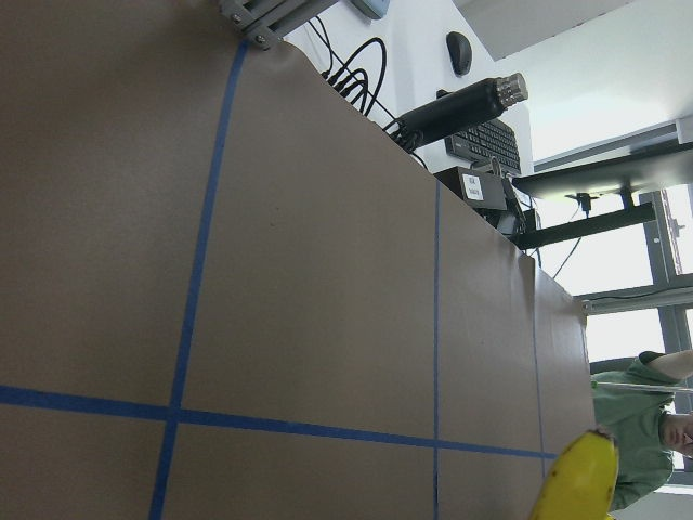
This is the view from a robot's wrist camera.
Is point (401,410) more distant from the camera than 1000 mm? no
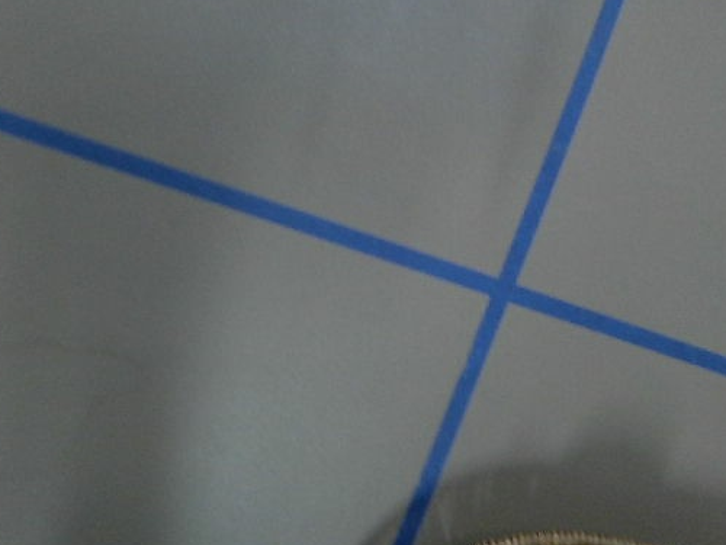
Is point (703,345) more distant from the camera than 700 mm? no
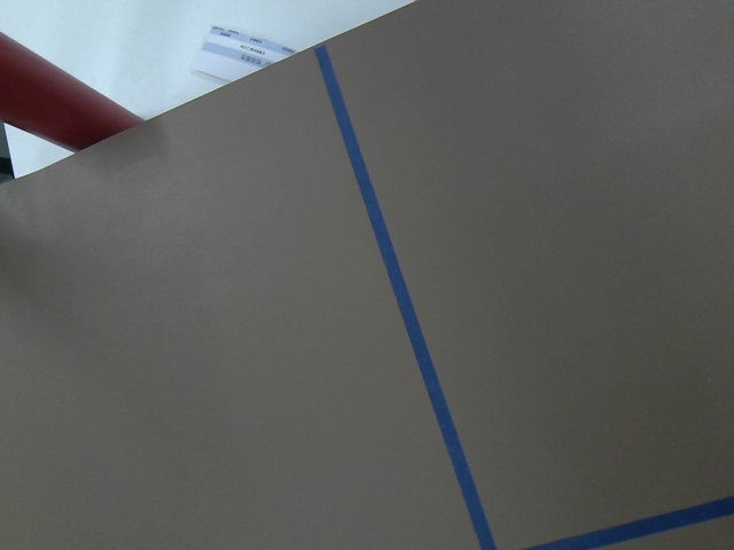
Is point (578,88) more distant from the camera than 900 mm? no
